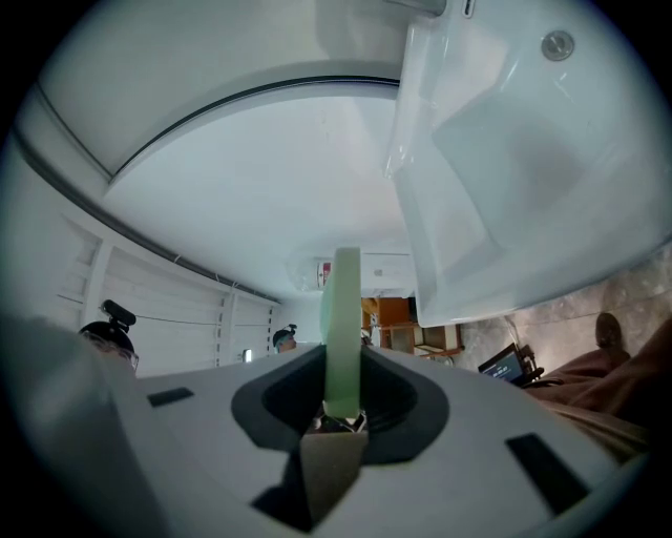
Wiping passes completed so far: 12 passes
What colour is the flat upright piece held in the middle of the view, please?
It is pale green.

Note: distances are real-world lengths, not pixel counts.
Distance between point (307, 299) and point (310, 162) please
3.663 m

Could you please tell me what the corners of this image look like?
Dark, with heavy vignetting

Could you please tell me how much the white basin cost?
I'm sorry, but I can't tell its price from the photo.

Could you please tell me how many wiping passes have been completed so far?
So far, 12 passes have been completed.

